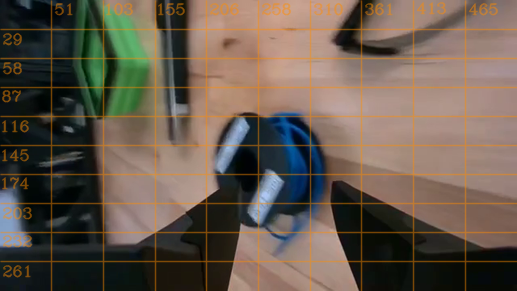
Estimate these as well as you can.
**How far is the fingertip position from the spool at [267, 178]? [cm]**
roughly 3.6 centimeters

